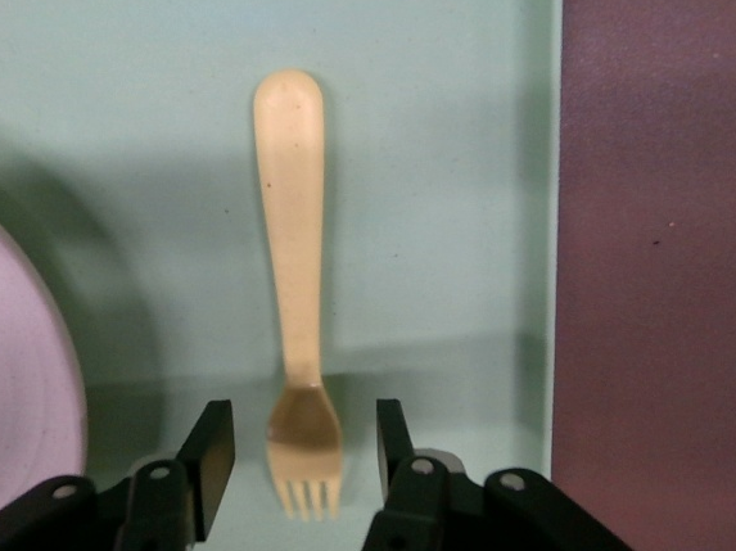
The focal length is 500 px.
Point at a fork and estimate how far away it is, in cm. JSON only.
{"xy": [303, 445], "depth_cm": 17.4}
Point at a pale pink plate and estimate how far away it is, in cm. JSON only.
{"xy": [4, 403], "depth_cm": 17.5}
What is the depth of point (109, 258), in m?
0.168
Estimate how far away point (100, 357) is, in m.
0.176
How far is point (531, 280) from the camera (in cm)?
16.8
